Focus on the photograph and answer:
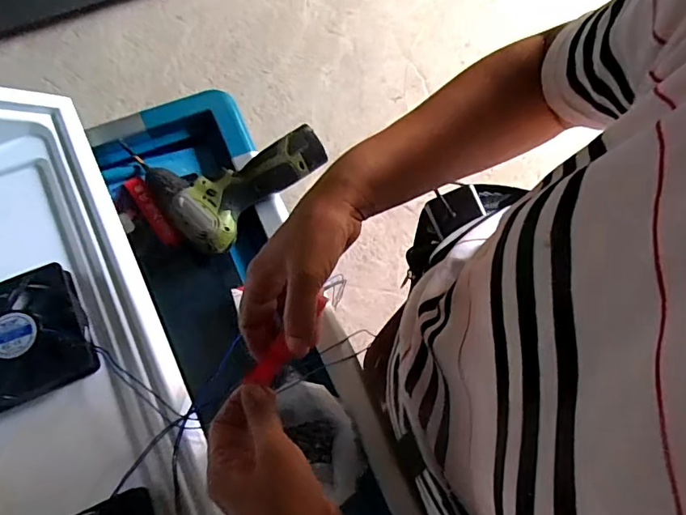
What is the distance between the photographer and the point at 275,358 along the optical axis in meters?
0.373

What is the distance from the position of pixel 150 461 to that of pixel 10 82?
5.138 ft

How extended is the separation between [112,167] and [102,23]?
133.0 cm

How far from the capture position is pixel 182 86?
162.2 cm

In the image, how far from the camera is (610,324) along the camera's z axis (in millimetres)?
209

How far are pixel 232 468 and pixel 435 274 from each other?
0.229 m

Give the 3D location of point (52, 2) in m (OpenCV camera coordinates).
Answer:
(-0.924, -0.811, 1.555)

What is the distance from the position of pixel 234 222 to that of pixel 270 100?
1176mm

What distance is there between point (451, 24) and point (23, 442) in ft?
6.032

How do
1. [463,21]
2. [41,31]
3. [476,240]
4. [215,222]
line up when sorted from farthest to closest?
[463,21], [41,31], [215,222], [476,240]

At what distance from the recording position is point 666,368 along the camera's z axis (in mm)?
183

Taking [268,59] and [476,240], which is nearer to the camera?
[476,240]

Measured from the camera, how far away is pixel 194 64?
164.0 centimetres

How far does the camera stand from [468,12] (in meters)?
1.830

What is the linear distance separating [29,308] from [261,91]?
1303mm

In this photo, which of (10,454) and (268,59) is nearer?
(10,454)

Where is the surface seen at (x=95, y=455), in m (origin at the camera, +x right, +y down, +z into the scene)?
(-0.238, 0.190, 0.471)

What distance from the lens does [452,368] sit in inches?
12.97

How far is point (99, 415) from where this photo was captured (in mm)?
485

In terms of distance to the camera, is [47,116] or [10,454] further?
[47,116]

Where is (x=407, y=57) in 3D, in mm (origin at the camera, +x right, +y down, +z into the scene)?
(229, -711, 1744)

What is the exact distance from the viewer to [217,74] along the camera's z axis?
164.6 centimetres

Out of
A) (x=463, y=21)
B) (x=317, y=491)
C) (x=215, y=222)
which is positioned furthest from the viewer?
(x=463, y=21)
